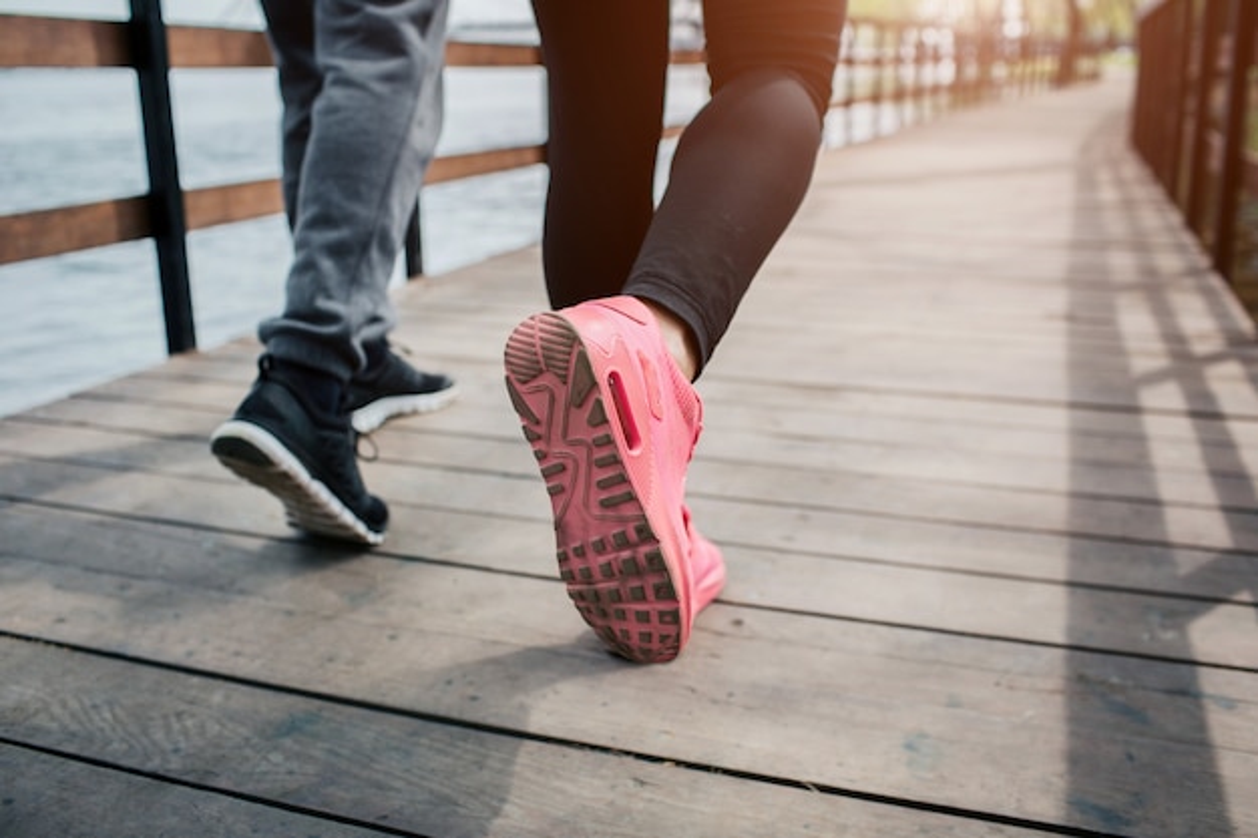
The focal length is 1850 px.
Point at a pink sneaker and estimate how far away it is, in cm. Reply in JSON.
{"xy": [615, 471], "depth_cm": 138.2}
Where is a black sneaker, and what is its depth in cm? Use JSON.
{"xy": [300, 461], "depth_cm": 171.1}
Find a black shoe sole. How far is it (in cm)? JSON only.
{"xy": [288, 483], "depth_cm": 171.3}
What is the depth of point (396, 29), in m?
1.825
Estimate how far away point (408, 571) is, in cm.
178.6
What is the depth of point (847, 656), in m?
1.621
